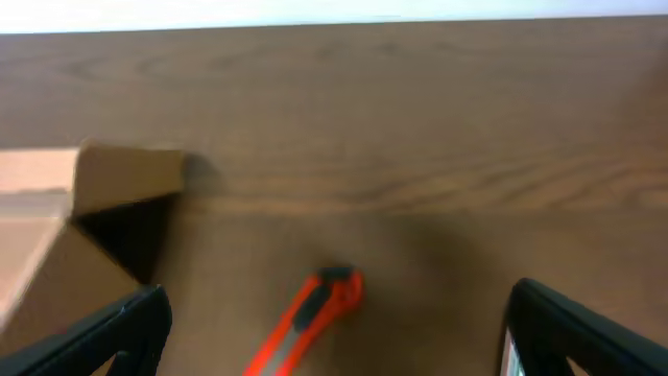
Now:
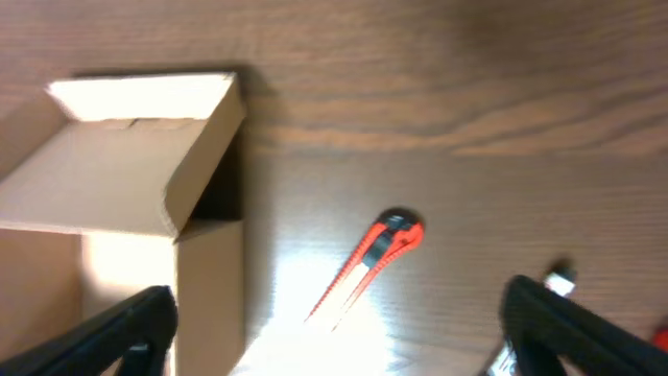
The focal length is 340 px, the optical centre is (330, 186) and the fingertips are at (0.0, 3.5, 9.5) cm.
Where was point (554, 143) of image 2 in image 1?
[466, 203]
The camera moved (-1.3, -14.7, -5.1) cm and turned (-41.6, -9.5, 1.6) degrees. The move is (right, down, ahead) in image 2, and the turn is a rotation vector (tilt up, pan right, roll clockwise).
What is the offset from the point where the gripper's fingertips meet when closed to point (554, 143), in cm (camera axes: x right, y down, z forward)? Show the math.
Match in image 1: (466, 203)
Lens distortion: small
With the camera's turn undone = (466, 203) rotated by (41.6, 9.5, -1.6) degrees = (591, -110)
Shift in y = -110 - 143 = -253 px
Pixels from centre = -110 - 186 = -296 px
Depth = (focal length · move down - pixels from centre · move ahead) / shift = (340 · (-14.7) - (-296) · (-5.1)) / (-253) = (-4998 - 1509.6) / (-253) = -6507.6 / (-253) = 25.7 cm
Right of the camera ≈ 17.1 cm
Down from the camera ≈ -3.3 cm
From the fingertips = (right, down, depth) - fingertips = (17.1, -3.3, 25.7) - (0.0, 3.5, 9.5) = (17.1, -6.8, 16.2) cm
Between the fingers? no
